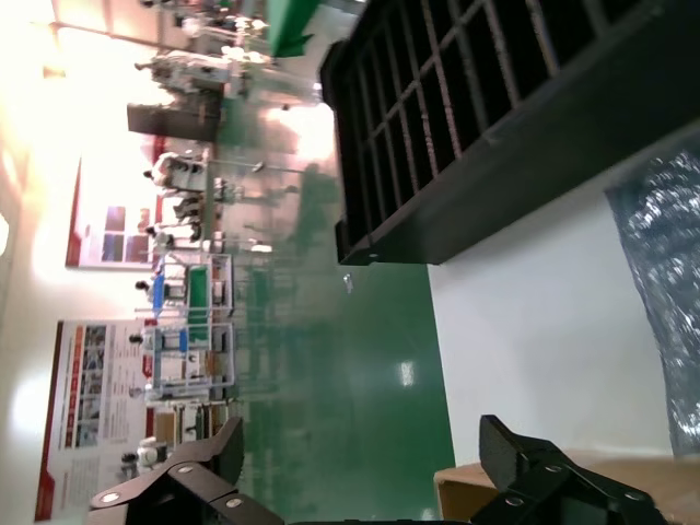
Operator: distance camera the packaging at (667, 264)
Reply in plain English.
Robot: That's 0.355 m.
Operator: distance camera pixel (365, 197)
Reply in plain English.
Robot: That's 0.582 m.
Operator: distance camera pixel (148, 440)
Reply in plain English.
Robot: That's 6.109 m.
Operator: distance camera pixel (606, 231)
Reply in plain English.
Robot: That's 0.404 m.
